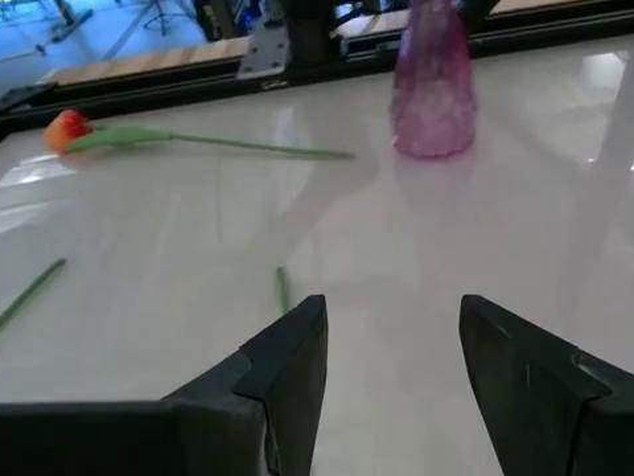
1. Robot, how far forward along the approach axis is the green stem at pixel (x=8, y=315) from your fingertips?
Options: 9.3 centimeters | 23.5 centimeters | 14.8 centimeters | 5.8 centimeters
14.8 centimeters
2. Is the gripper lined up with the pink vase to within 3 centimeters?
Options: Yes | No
No
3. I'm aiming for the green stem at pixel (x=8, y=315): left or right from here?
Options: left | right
left
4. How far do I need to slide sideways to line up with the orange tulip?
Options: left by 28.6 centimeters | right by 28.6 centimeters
left by 28.6 centimeters
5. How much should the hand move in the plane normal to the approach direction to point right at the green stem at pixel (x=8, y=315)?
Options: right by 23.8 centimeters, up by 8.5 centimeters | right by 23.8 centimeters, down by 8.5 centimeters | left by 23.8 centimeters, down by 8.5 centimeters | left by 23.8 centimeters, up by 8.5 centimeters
left by 23.8 centimeters, down by 8.5 centimeters
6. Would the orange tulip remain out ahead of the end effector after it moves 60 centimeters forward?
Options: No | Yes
No
